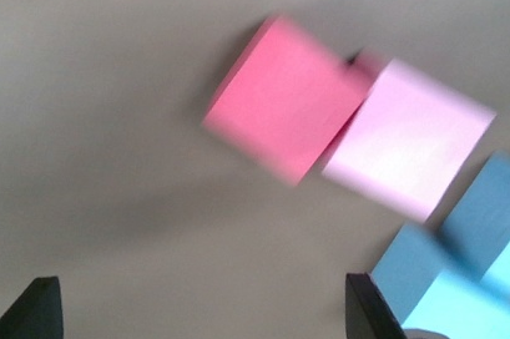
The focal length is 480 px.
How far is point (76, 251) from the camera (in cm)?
32.3
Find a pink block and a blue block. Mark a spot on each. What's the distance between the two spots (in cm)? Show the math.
Pink block: at (414, 131), depth ~ 24.3 cm
Blue block: at (428, 292), depth ~ 26.6 cm
Gap in the image plane ~ 9.2 cm
Depth gap = 26.6 - 24.3 = 2.3 cm
Straight-line distance = sqrt(gap in the image plane**2 + depth gap**2) = sqrt(9.2**2 + 2.3**2) = 9.5 cm
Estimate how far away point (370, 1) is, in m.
0.285
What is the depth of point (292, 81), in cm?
23.7
